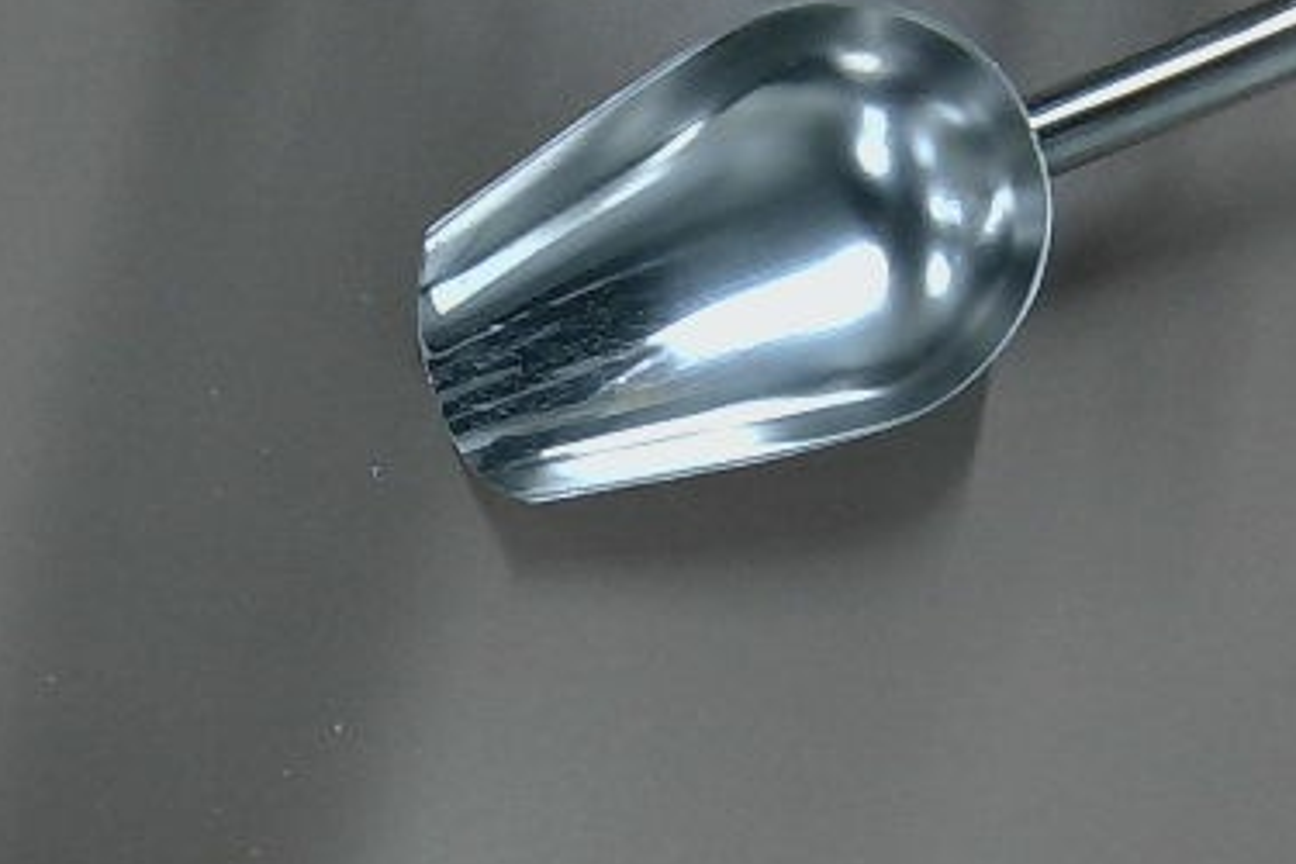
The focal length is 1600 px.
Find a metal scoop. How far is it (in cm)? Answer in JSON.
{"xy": [748, 250], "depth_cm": 36.4}
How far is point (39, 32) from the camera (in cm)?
39.8
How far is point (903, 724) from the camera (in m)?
0.39
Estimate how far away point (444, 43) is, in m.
0.40
